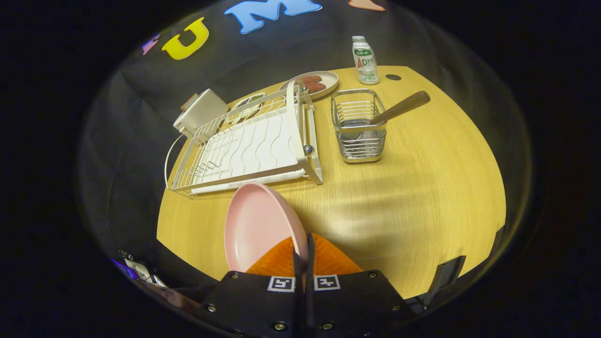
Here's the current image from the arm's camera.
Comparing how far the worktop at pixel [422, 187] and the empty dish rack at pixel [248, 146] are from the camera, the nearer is the worktop.
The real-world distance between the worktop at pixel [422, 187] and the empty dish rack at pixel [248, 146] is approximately 16 in.
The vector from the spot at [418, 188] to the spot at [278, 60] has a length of 28 in.
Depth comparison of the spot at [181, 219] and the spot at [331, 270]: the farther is the spot at [181, 219].
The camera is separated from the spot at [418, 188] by 7 in.
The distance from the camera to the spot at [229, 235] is 9 in.
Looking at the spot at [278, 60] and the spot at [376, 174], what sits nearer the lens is the spot at [376, 174].
